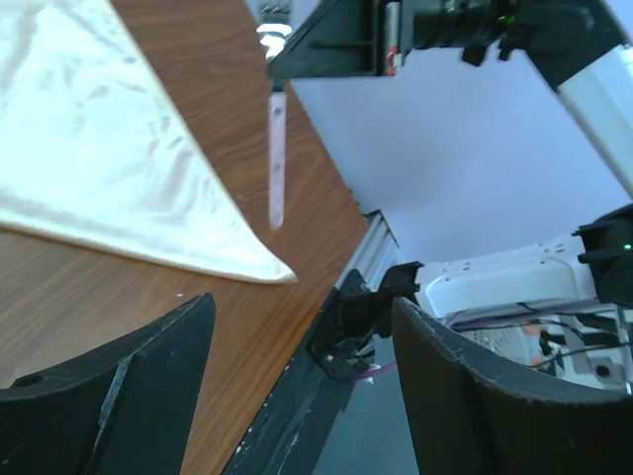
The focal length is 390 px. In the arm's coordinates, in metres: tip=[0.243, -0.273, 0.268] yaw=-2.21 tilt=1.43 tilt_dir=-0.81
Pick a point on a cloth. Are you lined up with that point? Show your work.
Cloth: at (106, 170)
Spot straight below the gripper: (53, 379)
Offset right in the image ≈ -0.013 m, ignoring height (the point only appears right of the landing spot because of the viewpoint)
Offset up in the image ≈ 0.191 m
Image right, in the arm's axes = (cos(yaw), sin(yaw)) = (cos(-2.21), sin(-2.21)) = (-0.597, -0.803)
Image up, in the arm's axes = (-sin(yaw), cos(yaw)) = (0.803, -0.597)
Move = offset right · image right + offset up · image up = -0.013 · (-0.597, -0.803) + 0.191 · (0.803, -0.597) = (0.161, -0.104) m
Goal = tip + move = (0.243, -0.273) + (0.161, -0.104) = (0.404, -0.377) m
Length of the move = √(0.161² + (-0.104)²) = 0.192 m
Lined up (within 0.02 m)? 0.192 ≥ 0.02, so no
